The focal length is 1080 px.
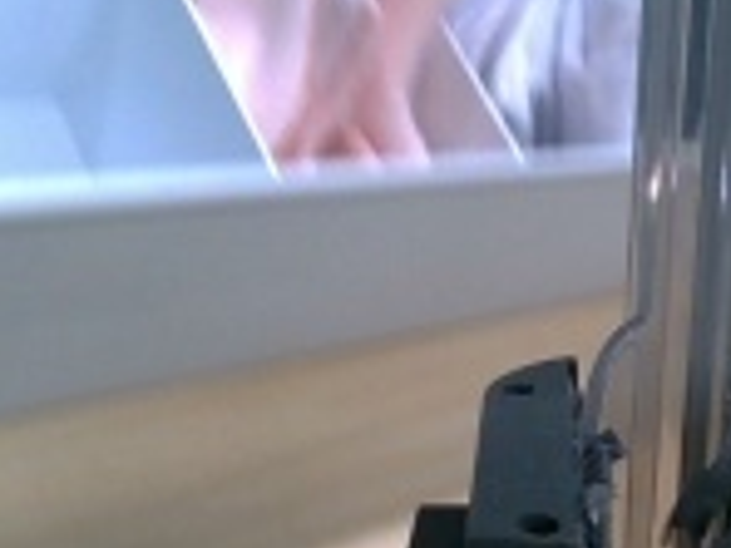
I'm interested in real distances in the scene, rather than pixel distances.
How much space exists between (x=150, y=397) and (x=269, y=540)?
37mm

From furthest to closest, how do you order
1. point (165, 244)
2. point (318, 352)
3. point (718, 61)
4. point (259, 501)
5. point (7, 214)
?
point (318, 352) > point (259, 501) > point (165, 244) > point (7, 214) > point (718, 61)

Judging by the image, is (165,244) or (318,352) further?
(318,352)

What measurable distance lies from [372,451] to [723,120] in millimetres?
158

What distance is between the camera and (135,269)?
0.593 ft

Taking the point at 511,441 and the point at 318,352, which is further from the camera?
the point at 318,352

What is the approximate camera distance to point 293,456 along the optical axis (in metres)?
0.23

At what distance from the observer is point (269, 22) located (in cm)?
24.2

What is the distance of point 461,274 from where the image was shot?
0.791 feet

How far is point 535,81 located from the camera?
0.24m

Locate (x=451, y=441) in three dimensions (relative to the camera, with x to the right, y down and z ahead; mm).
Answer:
(20, 39, 248)

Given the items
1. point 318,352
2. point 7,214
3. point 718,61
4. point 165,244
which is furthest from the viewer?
point 318,352

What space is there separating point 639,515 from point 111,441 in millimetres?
135

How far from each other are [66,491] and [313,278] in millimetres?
59

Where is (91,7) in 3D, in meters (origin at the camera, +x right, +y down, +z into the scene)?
(-0.052, -0.052, 0.232)

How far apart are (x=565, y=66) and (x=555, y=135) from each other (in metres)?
0.01

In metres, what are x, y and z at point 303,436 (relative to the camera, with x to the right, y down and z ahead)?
(-0.012, 0.035, 0.231)

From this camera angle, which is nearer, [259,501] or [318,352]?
[259,501]

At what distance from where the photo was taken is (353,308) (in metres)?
0.23

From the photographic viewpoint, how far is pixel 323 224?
194 millimetres

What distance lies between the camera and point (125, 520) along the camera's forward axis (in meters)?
0.20

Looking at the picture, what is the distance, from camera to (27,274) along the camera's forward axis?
170mm
